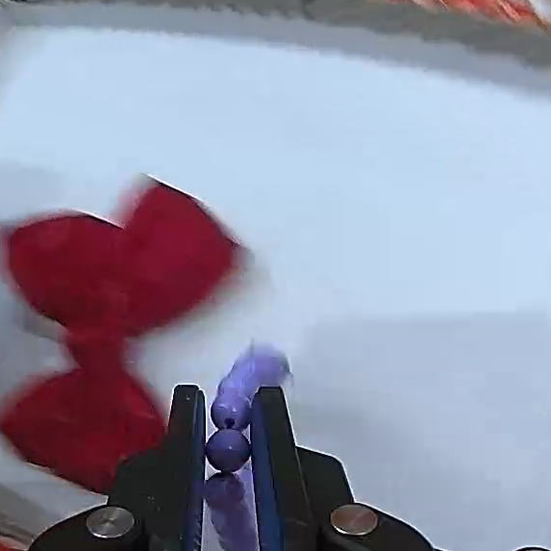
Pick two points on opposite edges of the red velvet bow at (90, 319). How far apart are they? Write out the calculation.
Actual span ≈ 10.4 cm
Opposite edges: (32, 461), (144, 189)
Span in pixels = √((144 - 32)² + (461 - 189)²) = 294 px
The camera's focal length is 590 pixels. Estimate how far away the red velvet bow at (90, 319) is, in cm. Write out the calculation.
Distance from the camera = focal length · actual span / span in pixels = 590 · 10.4 / 294 = 20.9 cm
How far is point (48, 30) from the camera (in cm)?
30.1
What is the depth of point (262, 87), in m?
0.25
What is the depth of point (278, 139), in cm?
23.6
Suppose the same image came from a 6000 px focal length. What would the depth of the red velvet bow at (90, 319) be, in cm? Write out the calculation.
Distance from the camera = focal length · actual span / span in pixels = 6000 · 10.4 / 294 = 212.2 cm
